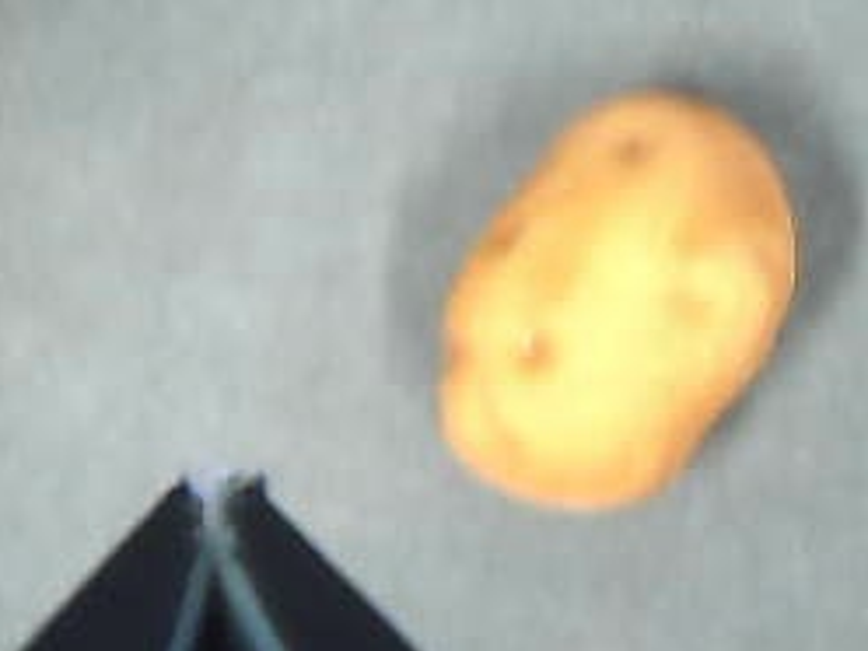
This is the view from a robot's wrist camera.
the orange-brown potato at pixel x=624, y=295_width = 6.1 centimeters
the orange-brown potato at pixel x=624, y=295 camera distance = 32.0 centimeters
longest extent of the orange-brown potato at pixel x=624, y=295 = 9.3 centimeters
